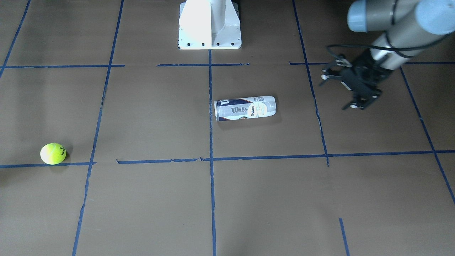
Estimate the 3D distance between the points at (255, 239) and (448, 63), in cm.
112.1
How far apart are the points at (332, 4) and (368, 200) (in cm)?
91.7
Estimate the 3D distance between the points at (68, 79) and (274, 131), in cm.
80.3
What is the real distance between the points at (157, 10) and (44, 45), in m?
0.480
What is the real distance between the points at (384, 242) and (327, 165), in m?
0.276
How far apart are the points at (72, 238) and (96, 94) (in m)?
0.491
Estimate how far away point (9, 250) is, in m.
0.698
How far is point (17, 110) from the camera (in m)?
0.877
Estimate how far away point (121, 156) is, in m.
0.822
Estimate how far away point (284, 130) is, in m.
0.888
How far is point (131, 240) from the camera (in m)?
0.724
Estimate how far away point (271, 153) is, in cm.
85.0
